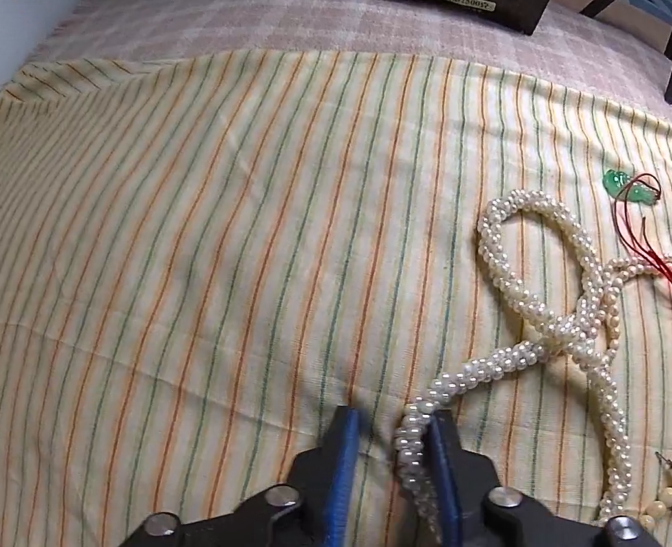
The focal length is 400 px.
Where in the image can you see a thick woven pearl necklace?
(526,299)

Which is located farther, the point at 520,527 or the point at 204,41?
the point at 204,41

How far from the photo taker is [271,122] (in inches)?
6.51

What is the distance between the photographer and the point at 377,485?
102 millimetres

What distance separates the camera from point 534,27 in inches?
8.55

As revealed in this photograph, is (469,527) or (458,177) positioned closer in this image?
(469,527)

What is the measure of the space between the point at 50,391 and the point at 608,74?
35.1cm

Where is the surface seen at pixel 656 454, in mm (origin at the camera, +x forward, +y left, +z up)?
(98, -114, -63)

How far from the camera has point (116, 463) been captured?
105 mm

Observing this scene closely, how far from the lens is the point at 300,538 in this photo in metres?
0.07

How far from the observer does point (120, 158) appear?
0.16 metres

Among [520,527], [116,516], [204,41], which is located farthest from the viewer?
[204,41]

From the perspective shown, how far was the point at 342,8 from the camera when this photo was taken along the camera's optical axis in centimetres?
21.9

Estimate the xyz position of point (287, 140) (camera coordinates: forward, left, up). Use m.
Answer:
(0.160, 0.021, 0.055)

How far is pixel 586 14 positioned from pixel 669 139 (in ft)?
0.59

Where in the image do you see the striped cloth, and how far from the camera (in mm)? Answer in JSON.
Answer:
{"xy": [162, 267], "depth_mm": 134}

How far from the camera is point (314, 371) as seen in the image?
11.8 centimetres

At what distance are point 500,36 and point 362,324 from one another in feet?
0.70

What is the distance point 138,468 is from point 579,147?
0.23 metres
